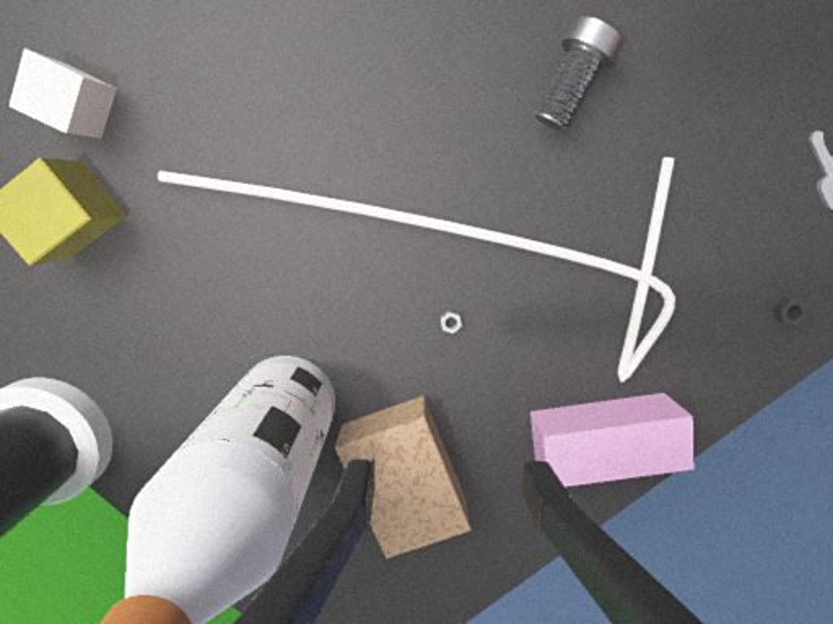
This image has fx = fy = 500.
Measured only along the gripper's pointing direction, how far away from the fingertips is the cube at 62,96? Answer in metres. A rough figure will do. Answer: ~0.15m
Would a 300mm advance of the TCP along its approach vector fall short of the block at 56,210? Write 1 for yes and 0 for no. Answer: 0
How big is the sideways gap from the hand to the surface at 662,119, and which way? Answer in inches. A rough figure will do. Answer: Right 6in
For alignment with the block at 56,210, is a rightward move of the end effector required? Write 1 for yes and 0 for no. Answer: 0
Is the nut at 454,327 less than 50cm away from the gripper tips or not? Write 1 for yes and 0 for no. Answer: 1
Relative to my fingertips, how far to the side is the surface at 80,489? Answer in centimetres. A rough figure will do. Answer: Left 25cm
